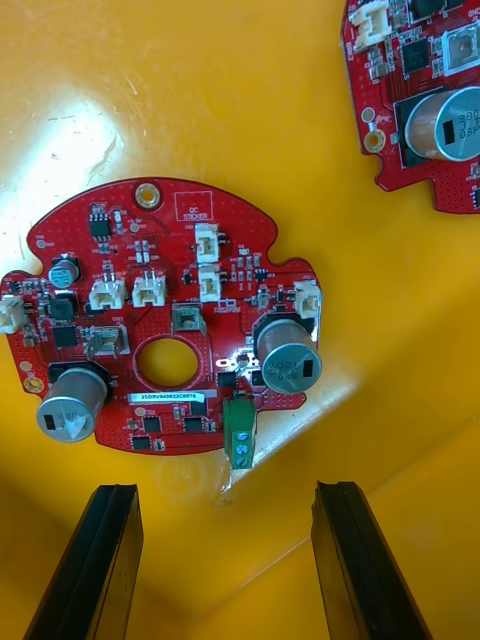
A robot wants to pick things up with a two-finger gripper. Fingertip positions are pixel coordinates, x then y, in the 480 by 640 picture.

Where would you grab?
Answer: [[14, 367], [138, 413]]

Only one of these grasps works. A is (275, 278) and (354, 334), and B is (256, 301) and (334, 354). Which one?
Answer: B

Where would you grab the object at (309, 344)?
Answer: [[246, 292], [341, 366]]

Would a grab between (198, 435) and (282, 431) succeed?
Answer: Yes

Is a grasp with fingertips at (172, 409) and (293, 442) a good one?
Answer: Yes

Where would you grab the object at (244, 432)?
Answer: [[189, 422], [288, 424]]

